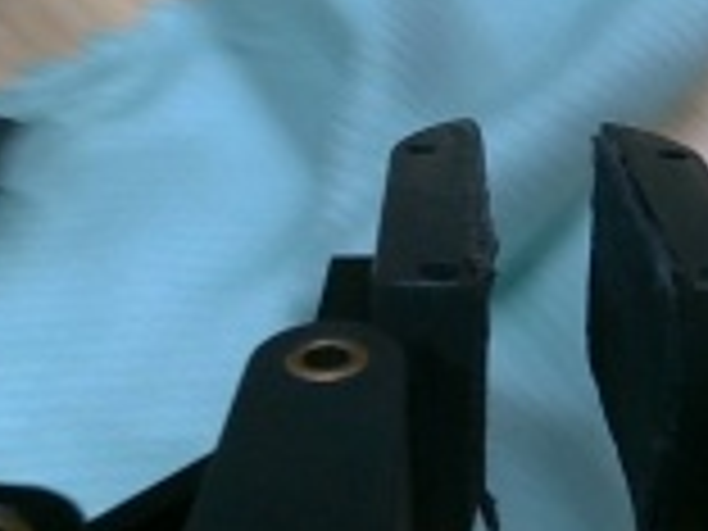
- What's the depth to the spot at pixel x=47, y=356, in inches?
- Measured from the camera, the spot at pixel x=47, y=356 is 7.1in away.
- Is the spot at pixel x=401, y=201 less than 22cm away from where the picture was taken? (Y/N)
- Y
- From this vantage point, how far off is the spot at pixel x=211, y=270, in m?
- Seen from the camera, the spot at pixel x=211, y=270 lies at a depth of 0.181m.
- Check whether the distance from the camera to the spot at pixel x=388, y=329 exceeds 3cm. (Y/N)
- Y
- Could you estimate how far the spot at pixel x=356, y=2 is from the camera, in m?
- The distance from the camera to the spot at pixel x=356, y=2 is 0.174m.
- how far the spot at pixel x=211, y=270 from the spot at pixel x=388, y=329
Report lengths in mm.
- distance from the spot at pixel x=211, y=270 to the spot at pixel x=388, y=329 is roughly 108mm
